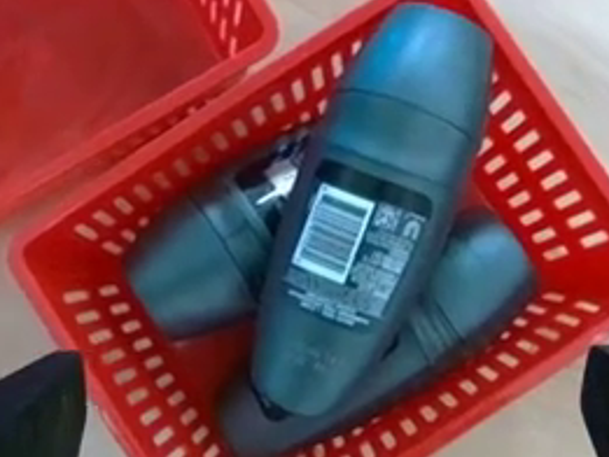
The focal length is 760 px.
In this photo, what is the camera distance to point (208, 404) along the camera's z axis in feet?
0.84

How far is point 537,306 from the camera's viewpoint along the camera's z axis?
25.4cm

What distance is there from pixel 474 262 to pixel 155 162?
0.318 ft

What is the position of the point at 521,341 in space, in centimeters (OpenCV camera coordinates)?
(6.6, 3.4, 23.1)

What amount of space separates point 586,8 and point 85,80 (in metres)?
0.18

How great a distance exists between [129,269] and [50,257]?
2.4 cm

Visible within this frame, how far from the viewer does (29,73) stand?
27.4 centimetres

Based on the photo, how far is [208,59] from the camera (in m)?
0.27

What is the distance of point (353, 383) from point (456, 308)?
0.04 m

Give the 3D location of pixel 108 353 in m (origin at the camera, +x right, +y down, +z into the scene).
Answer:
(-0.059, 0.038, 0.226)

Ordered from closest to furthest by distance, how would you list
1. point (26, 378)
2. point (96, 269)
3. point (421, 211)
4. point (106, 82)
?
point (26, 378) < point (421, 211) < point (96, 269) < point (106, 82)

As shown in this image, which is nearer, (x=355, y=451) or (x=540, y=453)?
(x=355, y=451)

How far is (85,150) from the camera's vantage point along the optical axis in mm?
212

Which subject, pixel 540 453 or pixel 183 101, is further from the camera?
pixel 540 453

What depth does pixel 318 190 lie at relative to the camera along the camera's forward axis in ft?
0.66

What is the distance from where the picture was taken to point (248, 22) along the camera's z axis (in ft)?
0.75

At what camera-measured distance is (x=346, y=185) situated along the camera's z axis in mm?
198

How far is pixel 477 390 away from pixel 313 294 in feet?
0.19

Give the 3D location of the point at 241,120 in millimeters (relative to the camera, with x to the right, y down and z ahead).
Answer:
(-19, -32, 227)

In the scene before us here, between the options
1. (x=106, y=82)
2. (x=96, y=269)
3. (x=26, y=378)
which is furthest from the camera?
(x=106, y=82)

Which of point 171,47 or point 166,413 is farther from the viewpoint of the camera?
point 171,47

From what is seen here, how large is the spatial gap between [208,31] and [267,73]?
6.3cm

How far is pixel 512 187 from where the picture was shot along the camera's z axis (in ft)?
0.83
